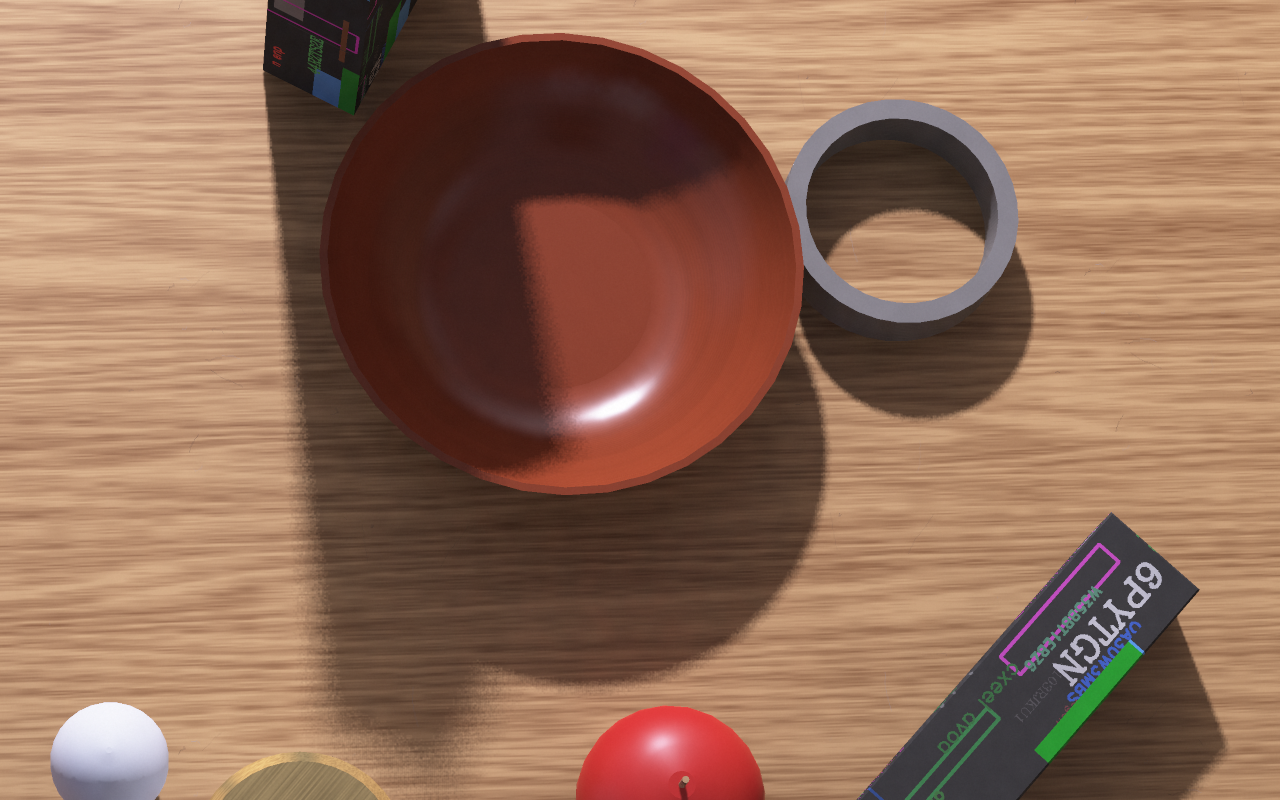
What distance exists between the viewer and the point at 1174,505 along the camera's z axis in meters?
1.454

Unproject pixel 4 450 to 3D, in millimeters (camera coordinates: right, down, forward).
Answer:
(-239, 19, 1403)

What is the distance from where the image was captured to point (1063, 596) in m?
1.399

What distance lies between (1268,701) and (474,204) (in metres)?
0.362

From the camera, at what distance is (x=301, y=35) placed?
140.6cm

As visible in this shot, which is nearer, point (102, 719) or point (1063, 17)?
point (102, 719)

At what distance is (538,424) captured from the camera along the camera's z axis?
142.4 centimetres

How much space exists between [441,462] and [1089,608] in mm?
252

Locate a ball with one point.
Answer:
[109, 755]

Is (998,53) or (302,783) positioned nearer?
(302,783)

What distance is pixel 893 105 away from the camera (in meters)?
1.461

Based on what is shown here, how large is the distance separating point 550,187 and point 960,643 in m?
0.238

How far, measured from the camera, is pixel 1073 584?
1401mm

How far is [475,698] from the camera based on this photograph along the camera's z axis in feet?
4.588

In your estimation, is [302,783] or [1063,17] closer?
[302,783]

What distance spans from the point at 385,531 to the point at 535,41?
0.196m

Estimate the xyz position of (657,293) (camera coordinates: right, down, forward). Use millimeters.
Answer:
(7, -41, 1448)

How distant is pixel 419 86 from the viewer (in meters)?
1.419
